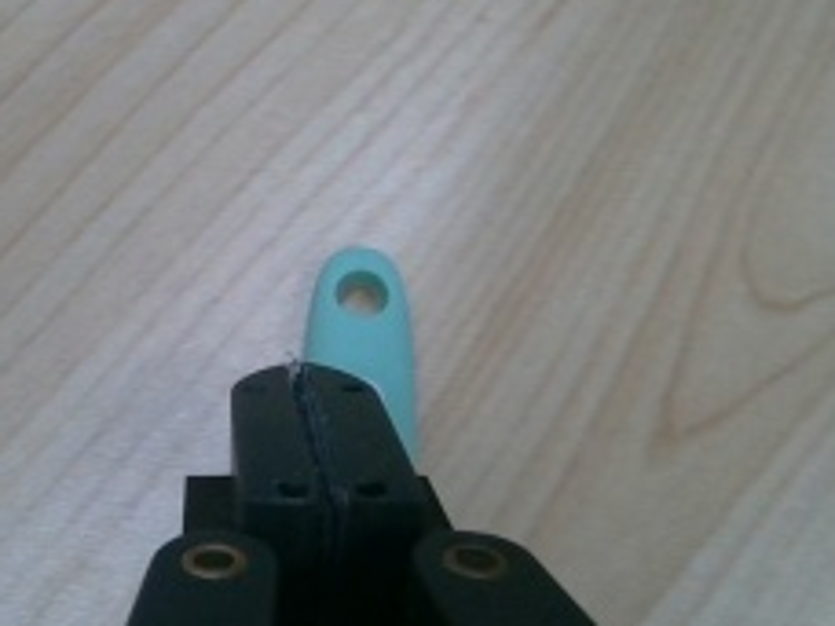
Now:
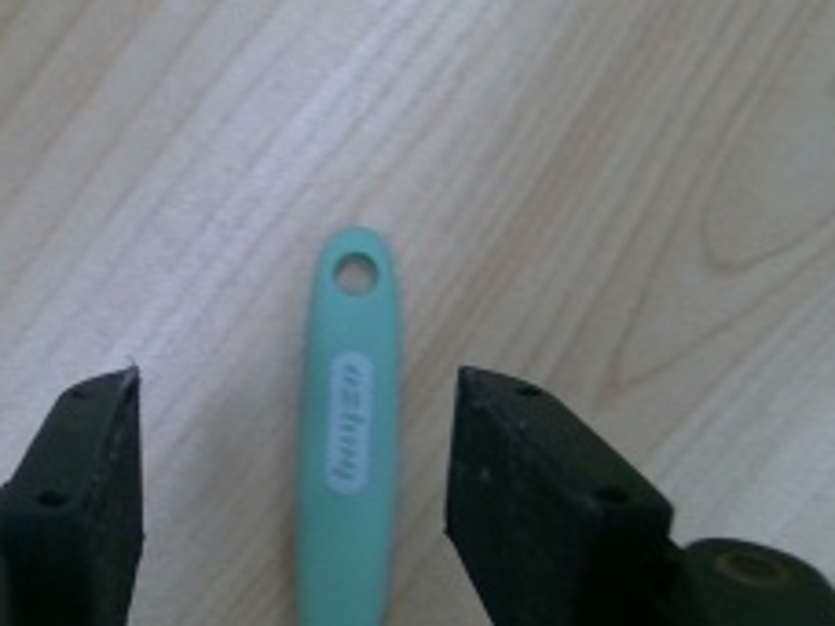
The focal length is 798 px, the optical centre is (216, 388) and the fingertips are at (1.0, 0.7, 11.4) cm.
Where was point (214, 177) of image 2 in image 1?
[202, 194]
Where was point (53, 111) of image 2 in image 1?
[28, 124]
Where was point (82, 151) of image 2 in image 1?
[56, 165]
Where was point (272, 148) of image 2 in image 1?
[268, 167]
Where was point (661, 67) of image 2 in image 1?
[675, 109]
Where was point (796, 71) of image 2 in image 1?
[814, 118]
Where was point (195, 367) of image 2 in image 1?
[173, 397]
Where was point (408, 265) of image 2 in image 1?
[421, 291]
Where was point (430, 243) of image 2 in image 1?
[444, 270]
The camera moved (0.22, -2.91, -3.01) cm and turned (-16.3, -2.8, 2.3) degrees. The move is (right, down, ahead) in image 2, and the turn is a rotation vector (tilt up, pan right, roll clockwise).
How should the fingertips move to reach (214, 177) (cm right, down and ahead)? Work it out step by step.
Same point in image 1: (202, 194)
Lens distortion: small
Corrected for the turn = (202, 194) rotated by (16.3, 2.8, -2.3) degrees = (228, -72)
Parallax in y = -72 - 177 = -249 px
Pixels from centre = -72 - 388 = -460 px
Depth = (focal length * move down - pixels from centre * move ahead) / parallax = (798 * (-2.91) - (-460) * (-3.01)) / (-249) = (-2322.18 - 1384.6) / (-249) = -3706.78 / (-249) = 14.9 cm
Right of the camera = (x - centre x) * depth / focal length = (214 - 216) * 14.9 / 798 = 0.0 cm
Down from the camera = (y - centre y) * depth / focal length = (177 - 388) * 14.9 / 798 = -3.9 cm
From the fingertips = (right, down, depth) - fingertips = (0.0, -3.9, 14.9) - (1.0, 0.7, 11.4) = (-1.0, -4.6, 3.5) cm
If I closed now, would that point be between the fingertips? no
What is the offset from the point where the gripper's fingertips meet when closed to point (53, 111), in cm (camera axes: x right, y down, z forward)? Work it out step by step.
Same point in image 1: (28, 124)
Lens distortion: small
Corrected for the turn = (28, 124) rotated by (16.3, 2.8, -2.3) degrees = (27, -149)
Parallax in y = -149 - 111 = -260 px
Pixels from centre = -149 - 388 = -537 px
Depth = (focal length * move down - pixels from centre * move ahead) / parallax = (798 * (-2.91) - (-537) * (-3.01)) / (-260) = (-2322.18 - 1616.37) / (-260) = -3938.55 / (-260) = 15.1 cm
Right of the camera = (x - centre x) * depth / focal length = (53 - 216) * 15.1 / 798 = -3.1 cm
Down from the camera = (y - centre y) * depth / focal length = (111 - 388) * 15.1 / 798 = -5.2 cm
From the fingertips = (right, down, depth) - fingertips = (-3.1, -5.2, 15.1) - (1.0, 0.7, 11.4) = (-4.1, -5.9, 3.7) cm
If I closed now, would that point be between the fingertips? no
